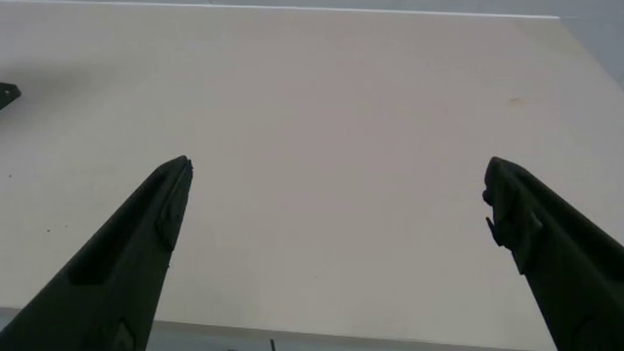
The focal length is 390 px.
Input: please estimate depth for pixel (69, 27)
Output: I'd say 63.2 centimeters.
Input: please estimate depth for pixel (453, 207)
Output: I'd say 37.4 centimeters.
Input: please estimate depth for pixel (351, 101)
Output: I'd say 49.1 centimeters.
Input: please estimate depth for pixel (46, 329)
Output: I'd say 6.3 centimeters.
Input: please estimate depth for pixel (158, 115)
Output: I'd say 46.9 centimeters.
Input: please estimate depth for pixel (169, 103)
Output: I'd say 48.4 centimeters.
